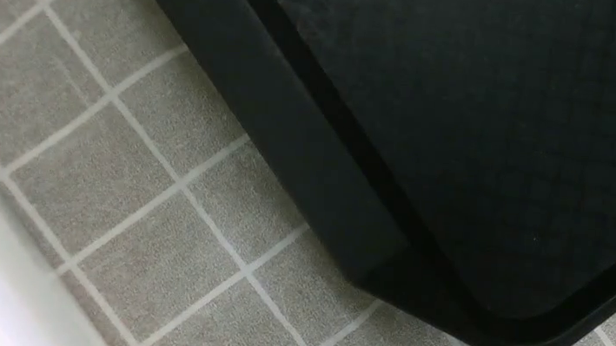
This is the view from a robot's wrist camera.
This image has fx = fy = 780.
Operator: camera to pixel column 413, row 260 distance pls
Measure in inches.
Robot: 10.2 in
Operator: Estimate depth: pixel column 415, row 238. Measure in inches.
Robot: 11.1 in
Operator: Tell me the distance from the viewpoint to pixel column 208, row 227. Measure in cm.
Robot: 28.6 cm
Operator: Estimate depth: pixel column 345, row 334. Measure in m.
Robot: 0.287 m
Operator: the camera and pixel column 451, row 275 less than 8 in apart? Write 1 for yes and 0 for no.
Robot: 0
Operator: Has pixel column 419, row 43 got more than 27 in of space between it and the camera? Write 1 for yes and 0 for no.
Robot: 0
